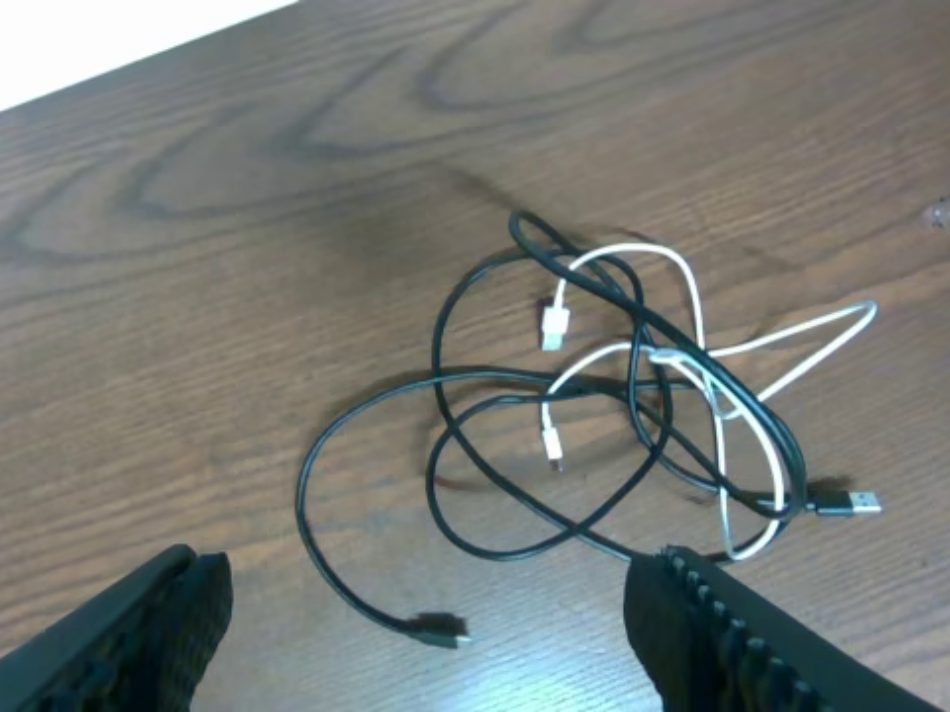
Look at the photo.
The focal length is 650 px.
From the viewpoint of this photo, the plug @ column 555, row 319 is 15.0 inches away.
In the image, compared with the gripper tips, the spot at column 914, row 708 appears lower.
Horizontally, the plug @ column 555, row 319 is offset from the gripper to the right.
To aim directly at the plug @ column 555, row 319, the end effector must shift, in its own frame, down.
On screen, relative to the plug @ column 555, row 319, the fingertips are lower.
